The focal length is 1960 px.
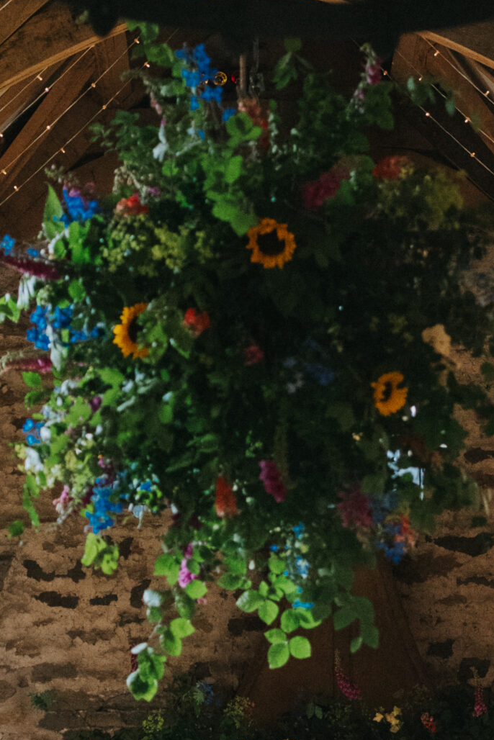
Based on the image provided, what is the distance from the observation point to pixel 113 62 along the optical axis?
10151mm

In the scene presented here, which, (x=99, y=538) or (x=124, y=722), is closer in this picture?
(x=99, y=538)

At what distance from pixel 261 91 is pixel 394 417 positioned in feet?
2.43

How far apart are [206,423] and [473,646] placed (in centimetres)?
706

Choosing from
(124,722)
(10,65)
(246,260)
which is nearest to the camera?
(246,260)

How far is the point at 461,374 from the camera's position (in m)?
4.63

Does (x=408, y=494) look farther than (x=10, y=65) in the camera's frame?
No

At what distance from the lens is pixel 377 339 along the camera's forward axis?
11.6 ft

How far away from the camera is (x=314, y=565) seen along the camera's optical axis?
3.60m

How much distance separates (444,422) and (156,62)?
0.98m

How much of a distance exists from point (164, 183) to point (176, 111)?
155 millimetres

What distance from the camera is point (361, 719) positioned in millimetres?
9247

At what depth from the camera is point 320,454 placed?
3.51 m

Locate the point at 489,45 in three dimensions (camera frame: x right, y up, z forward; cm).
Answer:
(103, 138, 842)

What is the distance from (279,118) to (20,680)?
6844mm

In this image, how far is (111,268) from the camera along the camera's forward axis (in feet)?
11.8

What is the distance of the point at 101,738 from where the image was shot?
9.42 m

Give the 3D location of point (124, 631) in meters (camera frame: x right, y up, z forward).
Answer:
(-0.64, -1.38, 10.28)

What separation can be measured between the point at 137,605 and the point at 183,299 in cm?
695

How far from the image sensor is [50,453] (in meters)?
3.75

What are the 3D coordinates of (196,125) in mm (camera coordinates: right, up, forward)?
(-91, 447, 3620)

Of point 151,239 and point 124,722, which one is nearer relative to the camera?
point 151,239

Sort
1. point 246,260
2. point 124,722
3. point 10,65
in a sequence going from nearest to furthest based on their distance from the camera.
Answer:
1. point 246,260
2. point 10,65
3. point 124,722
